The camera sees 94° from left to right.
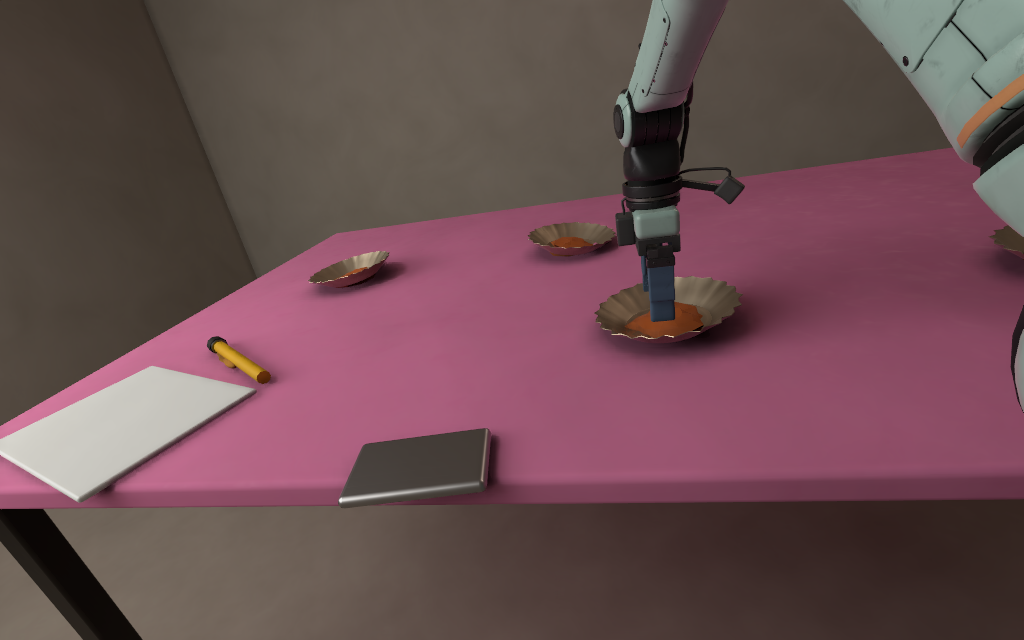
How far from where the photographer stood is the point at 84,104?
98.62 inches

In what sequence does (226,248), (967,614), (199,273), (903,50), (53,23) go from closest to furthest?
(903,50) < (967,614) < (53,23) < (199,273) < (226,248)

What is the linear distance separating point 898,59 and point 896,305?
1.725 feet

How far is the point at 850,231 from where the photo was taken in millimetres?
869

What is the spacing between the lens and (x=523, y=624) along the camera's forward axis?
1.078m

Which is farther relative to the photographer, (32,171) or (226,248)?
(226,248)

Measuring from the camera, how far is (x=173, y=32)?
294.5 centimetres

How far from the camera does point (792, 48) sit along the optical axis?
251.6cm

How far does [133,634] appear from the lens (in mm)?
825

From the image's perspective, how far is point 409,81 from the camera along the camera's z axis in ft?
9.396

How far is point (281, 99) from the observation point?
3.021 meters

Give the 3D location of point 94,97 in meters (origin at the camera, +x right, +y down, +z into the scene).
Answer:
(-2.211, -1.178, 2.558)

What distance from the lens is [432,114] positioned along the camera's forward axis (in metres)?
2.925

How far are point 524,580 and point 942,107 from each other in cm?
122.8

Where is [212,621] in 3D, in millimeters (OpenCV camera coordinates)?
(-756, 761, 1219)

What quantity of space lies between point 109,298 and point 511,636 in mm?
2708

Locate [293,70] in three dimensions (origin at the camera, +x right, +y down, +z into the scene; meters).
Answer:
(-1.328, -1.516, 2.936)

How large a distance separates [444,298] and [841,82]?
276.1 cm

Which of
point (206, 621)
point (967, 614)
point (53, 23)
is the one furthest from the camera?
point (53, 23)

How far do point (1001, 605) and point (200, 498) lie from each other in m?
1.418

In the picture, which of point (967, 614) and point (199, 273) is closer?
point (967, 614)

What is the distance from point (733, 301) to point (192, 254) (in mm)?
3398

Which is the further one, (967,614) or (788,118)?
(788,118)
